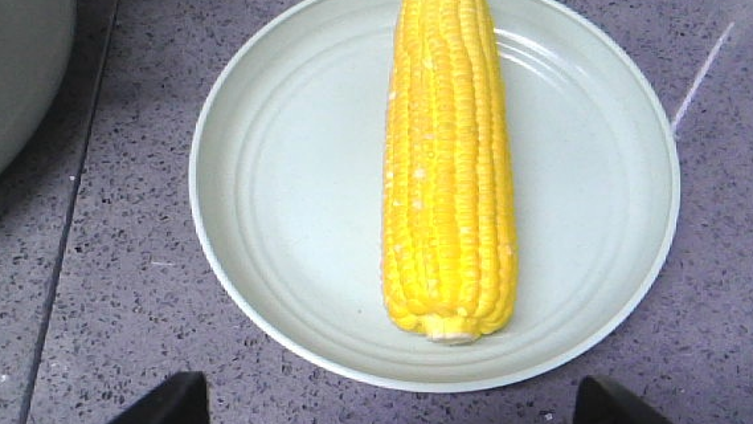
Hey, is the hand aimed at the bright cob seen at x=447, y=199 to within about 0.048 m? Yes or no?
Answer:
yes
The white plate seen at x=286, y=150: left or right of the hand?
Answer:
left
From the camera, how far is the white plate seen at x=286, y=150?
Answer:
0.287 m
